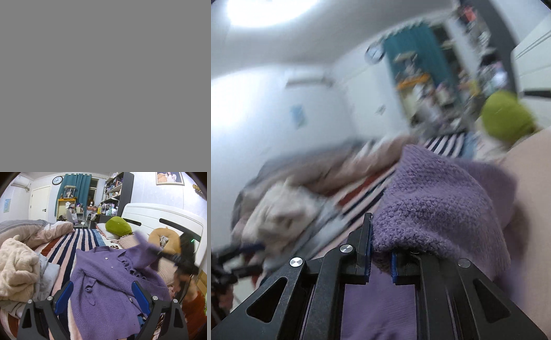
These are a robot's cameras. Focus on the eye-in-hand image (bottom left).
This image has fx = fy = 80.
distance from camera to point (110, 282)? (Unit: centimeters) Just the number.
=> 31
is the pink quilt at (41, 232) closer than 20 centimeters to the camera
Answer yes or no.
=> No.
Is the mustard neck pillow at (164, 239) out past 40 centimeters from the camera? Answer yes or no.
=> Yes.
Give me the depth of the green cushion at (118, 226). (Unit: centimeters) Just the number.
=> 89
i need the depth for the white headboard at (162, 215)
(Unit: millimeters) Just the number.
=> 658
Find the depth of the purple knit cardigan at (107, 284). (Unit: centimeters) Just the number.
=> 31
